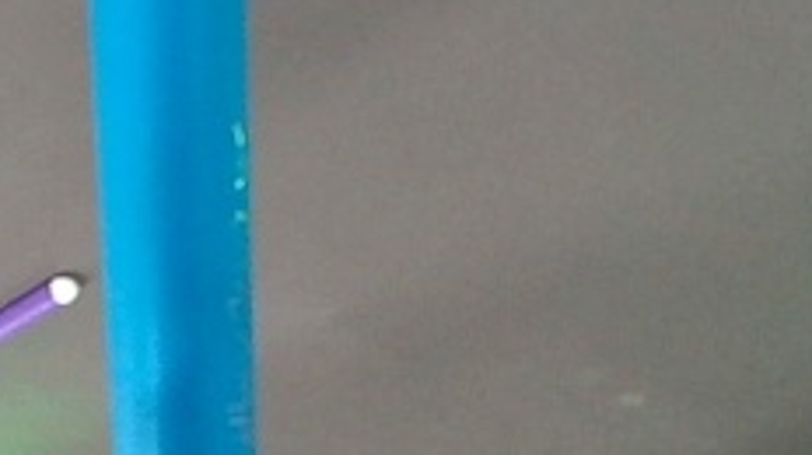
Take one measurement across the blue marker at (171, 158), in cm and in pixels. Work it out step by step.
Actual span: about 1.5 cm
Edge pixels: (100, 160), (247, 157)
Span in pixels = sqrt((247 - 100)^2 + (160 - 157)^2) = 147 px
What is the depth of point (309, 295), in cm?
72.5
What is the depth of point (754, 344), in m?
0.739
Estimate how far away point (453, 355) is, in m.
0.771
